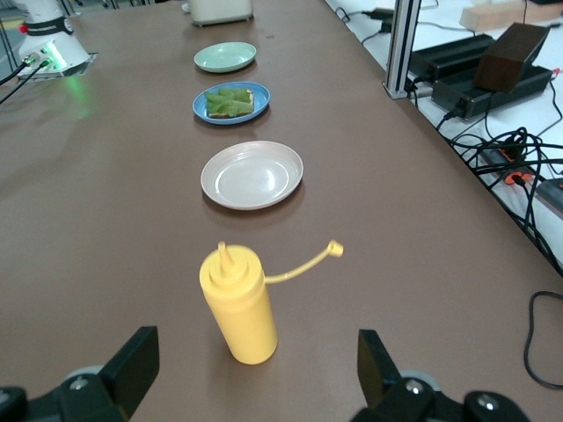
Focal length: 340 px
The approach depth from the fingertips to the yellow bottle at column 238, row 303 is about 14.3cm.
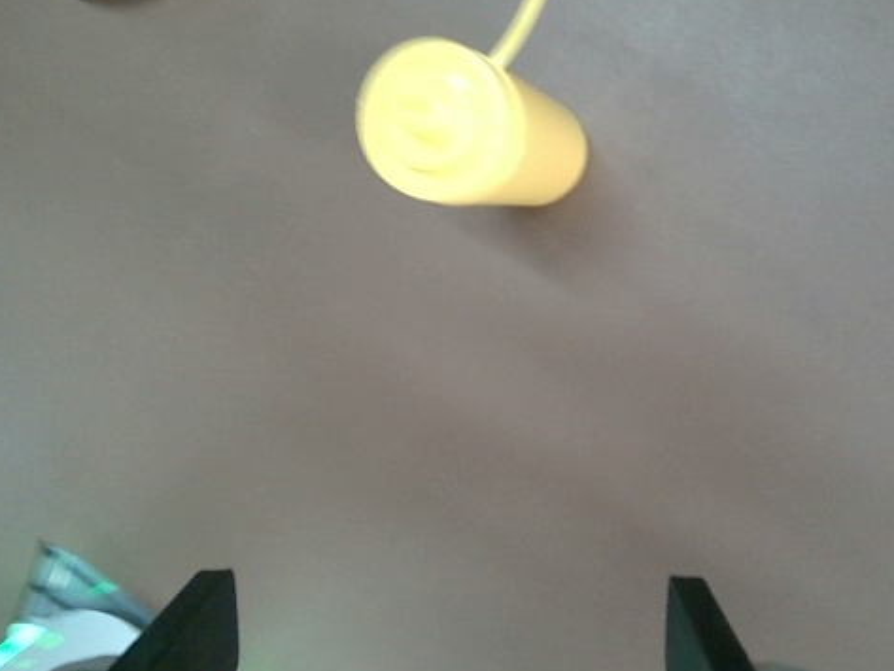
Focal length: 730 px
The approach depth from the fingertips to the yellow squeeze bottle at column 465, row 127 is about 12.5cm.
